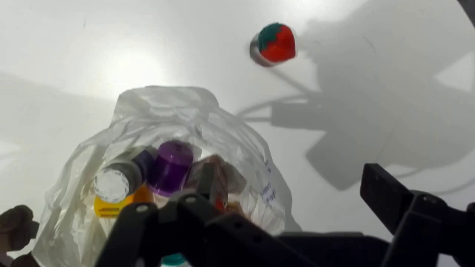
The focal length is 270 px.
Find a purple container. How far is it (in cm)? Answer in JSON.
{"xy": [167, 179], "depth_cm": 34.0}
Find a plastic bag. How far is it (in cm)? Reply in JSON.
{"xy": [162, 114], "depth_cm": 30.7}
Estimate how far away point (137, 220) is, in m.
0.100
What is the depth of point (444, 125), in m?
0.386
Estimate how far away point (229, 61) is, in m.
0.349
